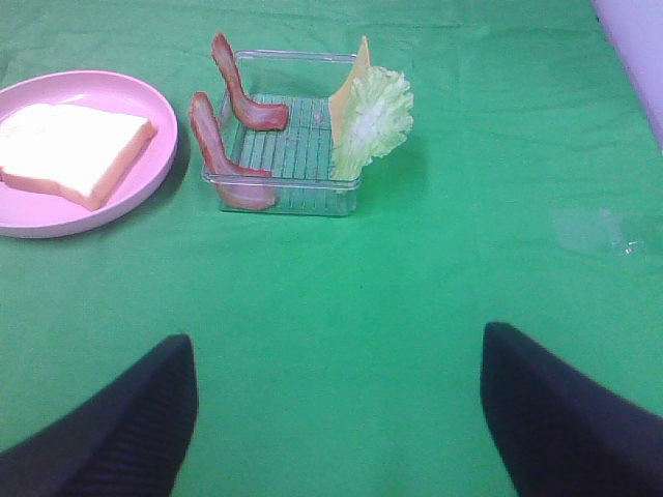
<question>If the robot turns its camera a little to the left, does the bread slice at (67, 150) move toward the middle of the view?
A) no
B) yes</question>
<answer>B)</answer>
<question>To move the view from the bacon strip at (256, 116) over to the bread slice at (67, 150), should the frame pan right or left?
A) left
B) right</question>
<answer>A)</answer>
